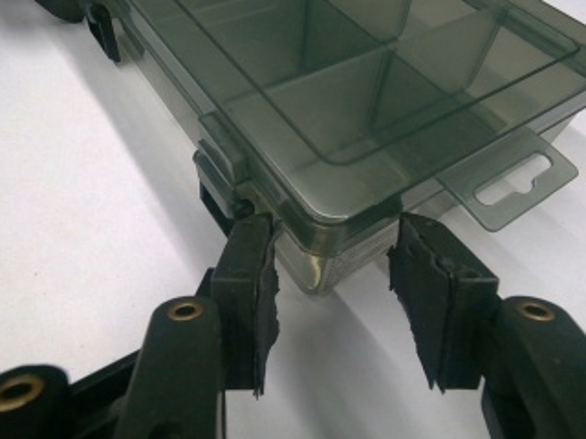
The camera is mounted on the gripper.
* **farther one between the spot at pixel (81,293) and the spot at pixel (6,125):** the spot at pixel (6,125)
* **the spot at pixel (6,125) to the spot at pixel (365,224) dist:** 6.1 inches
* **the spot at pixel (268,134) observed depth:** 3.5 inches
